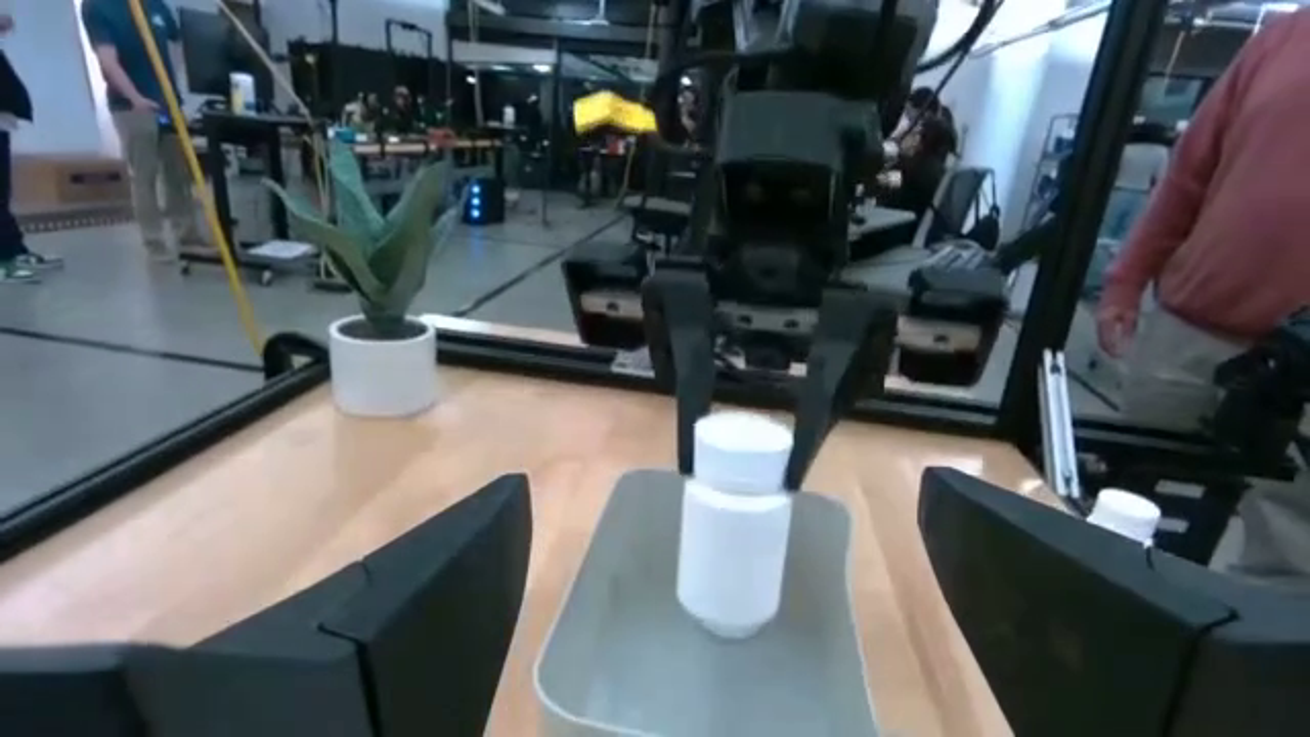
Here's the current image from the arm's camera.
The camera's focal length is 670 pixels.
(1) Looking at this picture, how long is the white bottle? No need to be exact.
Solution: Physically, the white bottle is about 3 inches in length.
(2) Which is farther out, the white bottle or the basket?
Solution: Of the white bottle and the basket, the one farther from the camera is the basket.
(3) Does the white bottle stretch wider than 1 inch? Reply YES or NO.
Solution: YES.
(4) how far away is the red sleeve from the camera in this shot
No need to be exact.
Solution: The image puts the red sleeve at a depth of 52 inches.
